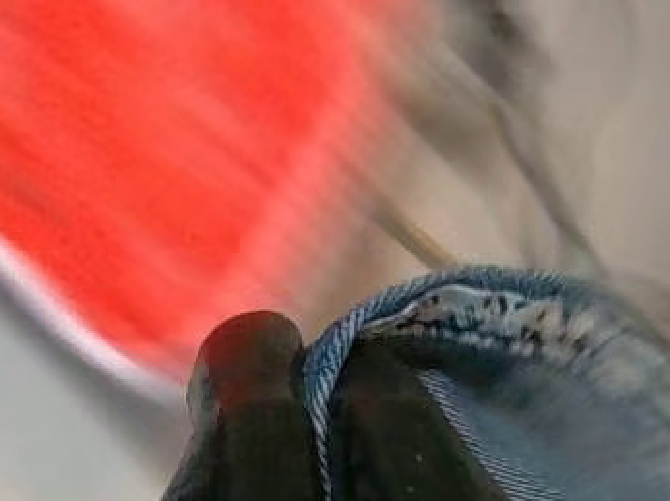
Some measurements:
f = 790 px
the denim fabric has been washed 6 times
Input: dist the surface at 368,409 to the surface at 481,322? Roughly is fine.
Output: About 3 cm.
Input: Along the viewing direction, how far away is the surface at 368,409? Roughly is fine.
Output: Looks like 7 cm.
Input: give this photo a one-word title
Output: denim
Input: How far away from the viewer does the surface at 481,322 sit? Roughly is fine.
Output: Approximately 10 cm.
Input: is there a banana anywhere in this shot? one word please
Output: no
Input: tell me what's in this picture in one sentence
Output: a close-up of dark gripper fingers at the edge of some blue denim fabric, with a blurry bright red shape and a beige background behind.
Input: How far off is the denim hem at 492,337 from whoever took this picture? Roughly is fine.
Output: That's 10 cm.
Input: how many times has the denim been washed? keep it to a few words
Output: 6 times
